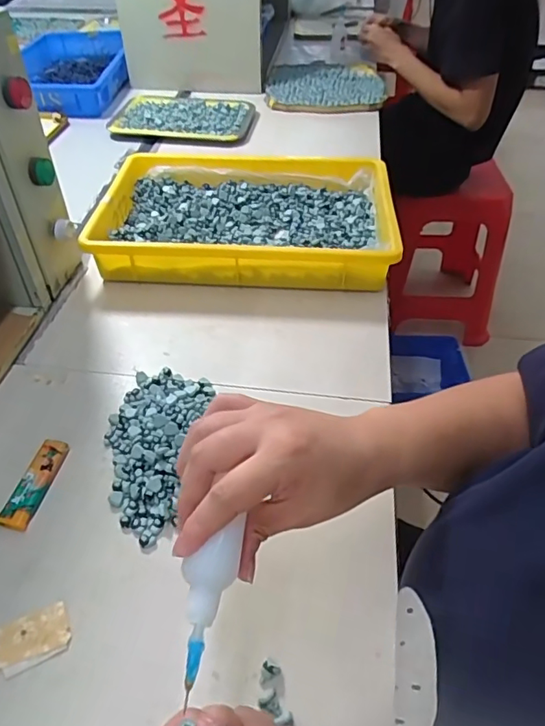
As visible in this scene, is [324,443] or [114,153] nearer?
[324,443]

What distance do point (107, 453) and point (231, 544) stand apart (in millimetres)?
221

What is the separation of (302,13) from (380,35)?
0.536 metres

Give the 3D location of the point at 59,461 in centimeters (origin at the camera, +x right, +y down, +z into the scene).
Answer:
(-18.2, 8.4, 44.1)

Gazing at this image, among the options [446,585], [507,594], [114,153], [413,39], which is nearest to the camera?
[507,594]

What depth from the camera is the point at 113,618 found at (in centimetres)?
36.0

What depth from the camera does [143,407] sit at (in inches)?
18.85

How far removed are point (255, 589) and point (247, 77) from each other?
109.5cm

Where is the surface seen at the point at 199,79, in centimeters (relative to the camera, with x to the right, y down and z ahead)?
(-16.4, -63.7, 113.2)

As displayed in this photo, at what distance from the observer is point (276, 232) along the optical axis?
0.699m

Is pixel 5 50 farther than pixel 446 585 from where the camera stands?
Yes

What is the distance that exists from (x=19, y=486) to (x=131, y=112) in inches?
32.07

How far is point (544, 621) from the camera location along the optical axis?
9.33 inches

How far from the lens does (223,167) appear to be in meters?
0.740

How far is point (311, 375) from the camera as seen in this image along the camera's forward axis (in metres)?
0.520

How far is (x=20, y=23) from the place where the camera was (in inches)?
61.51

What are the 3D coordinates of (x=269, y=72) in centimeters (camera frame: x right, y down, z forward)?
(-0.8, -67.6, 117.3)

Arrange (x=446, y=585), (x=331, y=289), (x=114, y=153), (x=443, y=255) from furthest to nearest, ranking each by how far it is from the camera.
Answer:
(x=443, y=255)
(x=114, y=153)
(x=331, y=289)
(x=446, y=585)

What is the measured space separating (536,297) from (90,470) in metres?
1.837

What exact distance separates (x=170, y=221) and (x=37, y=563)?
0.457m

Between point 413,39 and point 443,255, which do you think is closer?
point 413,39

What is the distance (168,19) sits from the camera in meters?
1.042

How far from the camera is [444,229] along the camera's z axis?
1831 millimetres
